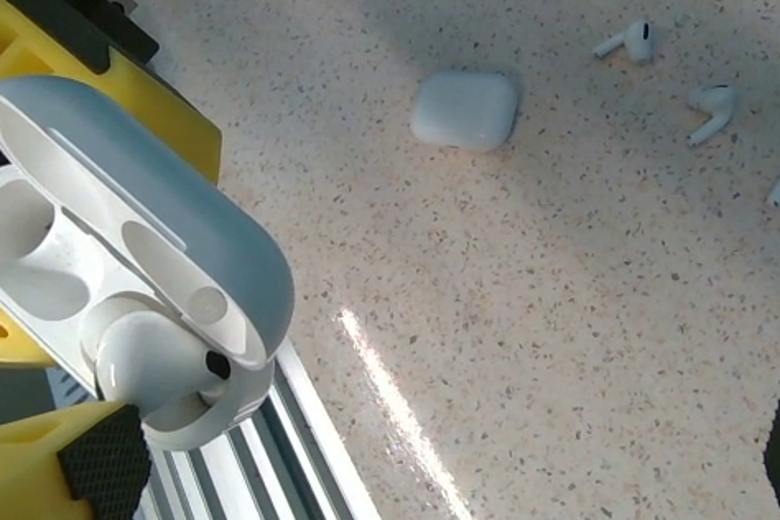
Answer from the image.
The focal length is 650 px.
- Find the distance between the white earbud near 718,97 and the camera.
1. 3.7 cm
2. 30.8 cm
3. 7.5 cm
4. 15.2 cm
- 2.
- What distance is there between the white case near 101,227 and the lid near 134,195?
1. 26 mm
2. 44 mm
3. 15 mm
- 3.
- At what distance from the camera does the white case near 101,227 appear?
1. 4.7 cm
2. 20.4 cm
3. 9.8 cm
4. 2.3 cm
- 3.
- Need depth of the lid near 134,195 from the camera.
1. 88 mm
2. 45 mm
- 1.
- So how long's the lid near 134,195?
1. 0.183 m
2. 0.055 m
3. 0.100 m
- 2.
